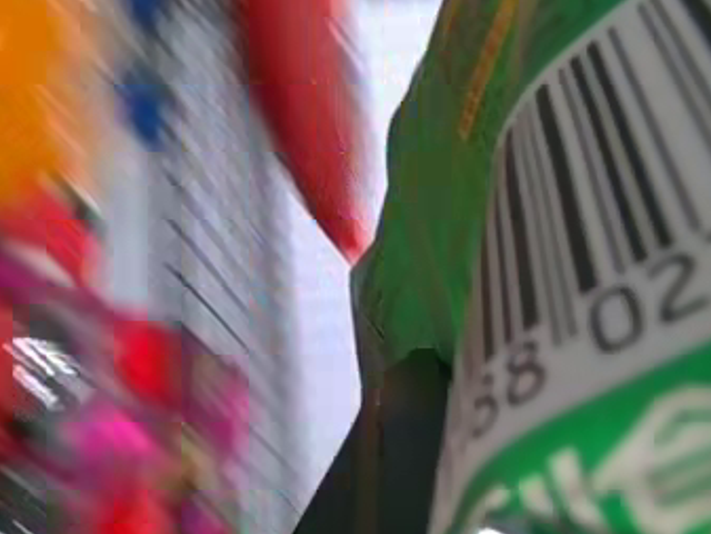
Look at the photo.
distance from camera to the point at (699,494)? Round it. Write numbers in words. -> Five centimetres
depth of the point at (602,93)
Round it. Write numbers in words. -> Seven centimetres
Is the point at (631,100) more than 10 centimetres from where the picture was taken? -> No
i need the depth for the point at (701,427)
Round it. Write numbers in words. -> Five centimetres
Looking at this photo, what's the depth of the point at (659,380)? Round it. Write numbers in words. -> Five centimetres
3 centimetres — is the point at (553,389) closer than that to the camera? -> No
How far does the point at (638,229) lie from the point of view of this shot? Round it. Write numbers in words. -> Six centimetres
